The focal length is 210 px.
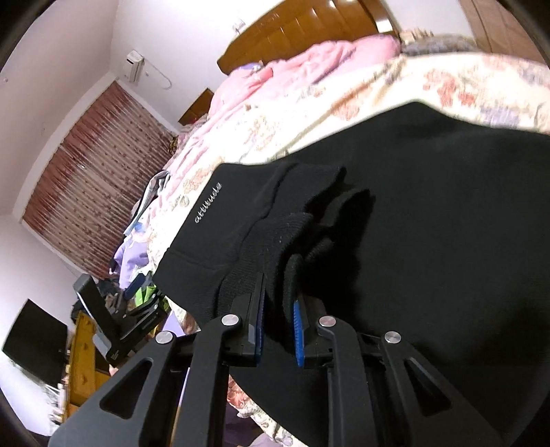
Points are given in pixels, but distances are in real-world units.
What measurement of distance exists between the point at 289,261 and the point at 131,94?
494.5 centimetres

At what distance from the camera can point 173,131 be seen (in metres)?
3.699

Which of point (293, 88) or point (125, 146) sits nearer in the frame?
point (293, 88)

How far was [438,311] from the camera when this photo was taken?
0.091 meters

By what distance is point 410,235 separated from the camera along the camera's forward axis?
0.404 ft

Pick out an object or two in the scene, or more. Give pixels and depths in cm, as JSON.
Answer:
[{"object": "black pants", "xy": [430, 223], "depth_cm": 11.7}]

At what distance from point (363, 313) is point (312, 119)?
1.078 feet

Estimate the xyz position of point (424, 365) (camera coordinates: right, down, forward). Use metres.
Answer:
(0.050, 0.047, 0.048)

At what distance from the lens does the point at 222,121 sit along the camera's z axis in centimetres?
110.8

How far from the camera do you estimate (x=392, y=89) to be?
0.237 meters

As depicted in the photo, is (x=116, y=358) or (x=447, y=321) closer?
(x=447, y=321)

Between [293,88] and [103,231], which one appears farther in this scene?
[103,231]

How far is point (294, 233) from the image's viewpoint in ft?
0.407

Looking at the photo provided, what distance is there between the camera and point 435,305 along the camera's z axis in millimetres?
93

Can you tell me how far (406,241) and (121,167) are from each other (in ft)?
14.759

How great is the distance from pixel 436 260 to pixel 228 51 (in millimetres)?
2442

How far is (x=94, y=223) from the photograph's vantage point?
2913 mm

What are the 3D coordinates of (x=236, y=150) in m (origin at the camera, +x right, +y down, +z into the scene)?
(-0.111, -0.214, 0.544)
